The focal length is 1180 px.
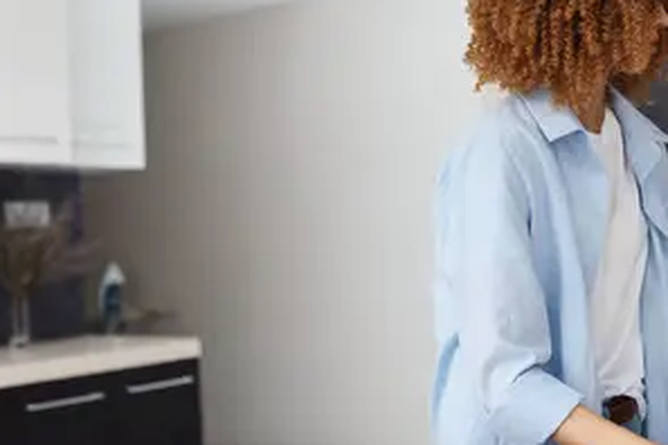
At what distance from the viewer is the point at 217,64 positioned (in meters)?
6.09

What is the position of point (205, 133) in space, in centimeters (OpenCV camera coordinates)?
(-65, -45, 617)

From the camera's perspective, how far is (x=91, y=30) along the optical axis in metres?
3.90

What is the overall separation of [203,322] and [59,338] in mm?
1972

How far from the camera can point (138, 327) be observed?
636cm

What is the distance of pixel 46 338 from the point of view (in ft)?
13.9

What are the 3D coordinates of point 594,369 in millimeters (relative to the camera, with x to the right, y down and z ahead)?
(324, 183, 1447)

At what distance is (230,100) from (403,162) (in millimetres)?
1157

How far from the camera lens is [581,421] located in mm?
1279

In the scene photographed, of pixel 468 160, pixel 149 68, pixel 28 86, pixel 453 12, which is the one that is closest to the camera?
pixel 468 160

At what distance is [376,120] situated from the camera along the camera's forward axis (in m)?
5.41

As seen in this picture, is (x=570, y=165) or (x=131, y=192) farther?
(x=131, y=192)

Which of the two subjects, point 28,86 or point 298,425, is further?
point 298,425

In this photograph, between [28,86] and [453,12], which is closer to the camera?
[28,86]

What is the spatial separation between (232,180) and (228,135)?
0.23m

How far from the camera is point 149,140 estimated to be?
6455 mm

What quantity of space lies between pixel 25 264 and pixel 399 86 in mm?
2001

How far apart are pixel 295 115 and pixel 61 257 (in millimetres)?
1841

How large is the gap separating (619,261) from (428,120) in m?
3.69

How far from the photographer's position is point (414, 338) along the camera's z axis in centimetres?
529

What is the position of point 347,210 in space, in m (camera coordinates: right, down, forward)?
(0.06, -0.06, 5.53)

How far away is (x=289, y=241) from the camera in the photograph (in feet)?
19.0

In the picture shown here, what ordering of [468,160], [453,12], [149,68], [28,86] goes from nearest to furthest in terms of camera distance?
[468,160]
[28,86]
[453,12]
[149,68]
